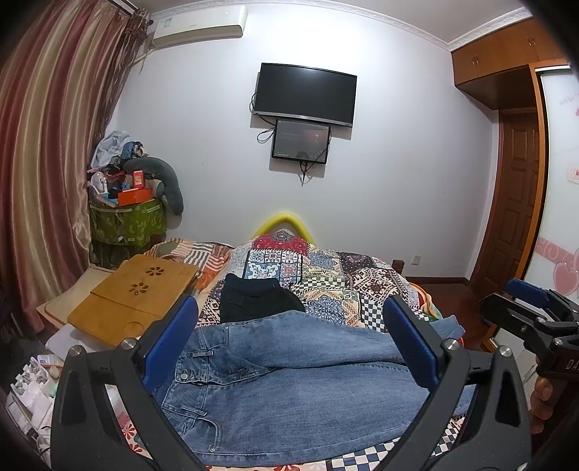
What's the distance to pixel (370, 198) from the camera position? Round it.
1.7 metres

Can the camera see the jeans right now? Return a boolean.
true

